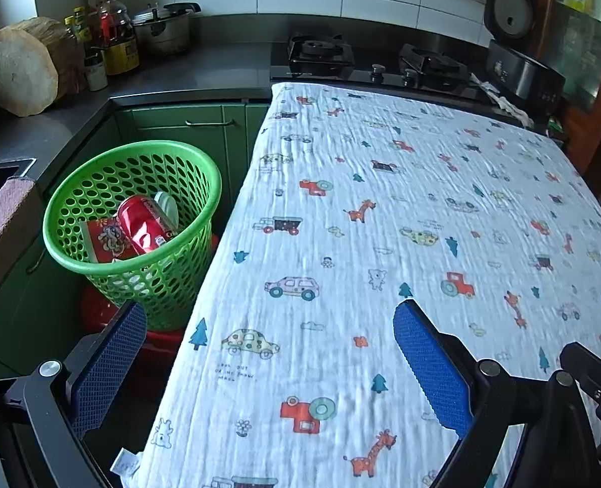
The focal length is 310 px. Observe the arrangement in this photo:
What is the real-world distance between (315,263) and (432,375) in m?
0.253

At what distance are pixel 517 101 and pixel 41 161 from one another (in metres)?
1.365

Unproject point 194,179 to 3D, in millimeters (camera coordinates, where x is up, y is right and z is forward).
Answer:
(102, -170, 467)

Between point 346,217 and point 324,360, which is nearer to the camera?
point 324,360

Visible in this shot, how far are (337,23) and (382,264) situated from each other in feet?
3.517

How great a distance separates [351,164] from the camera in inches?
18.12

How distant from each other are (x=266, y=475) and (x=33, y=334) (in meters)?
0.507

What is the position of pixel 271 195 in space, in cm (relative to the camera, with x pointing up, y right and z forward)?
(6.4, -3.7, 40.3)

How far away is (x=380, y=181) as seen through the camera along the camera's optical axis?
43.8cm

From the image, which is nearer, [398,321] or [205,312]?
[398,321]

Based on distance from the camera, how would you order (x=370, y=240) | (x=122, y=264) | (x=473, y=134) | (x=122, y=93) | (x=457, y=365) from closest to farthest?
(x=457, y=365) → (x=122, y=264) → (x=370, y=240) → (x=473, y=134) → (x=122, y=93)

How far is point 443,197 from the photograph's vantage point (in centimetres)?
42.7

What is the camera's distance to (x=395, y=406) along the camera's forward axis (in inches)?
9.41

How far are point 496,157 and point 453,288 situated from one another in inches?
14.88

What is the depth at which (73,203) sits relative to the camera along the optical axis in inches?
15.57

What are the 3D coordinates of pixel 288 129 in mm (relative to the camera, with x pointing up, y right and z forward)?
(200, -19, 519)

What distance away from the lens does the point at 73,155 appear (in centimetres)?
53.2

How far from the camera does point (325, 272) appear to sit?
1.081 ft

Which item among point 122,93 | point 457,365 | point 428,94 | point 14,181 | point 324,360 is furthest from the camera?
point 428,94

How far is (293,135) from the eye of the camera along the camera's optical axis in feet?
1.660

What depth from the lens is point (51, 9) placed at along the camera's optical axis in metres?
0.505

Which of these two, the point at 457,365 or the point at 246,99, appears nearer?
the point at 457,365

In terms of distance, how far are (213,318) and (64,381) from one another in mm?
226
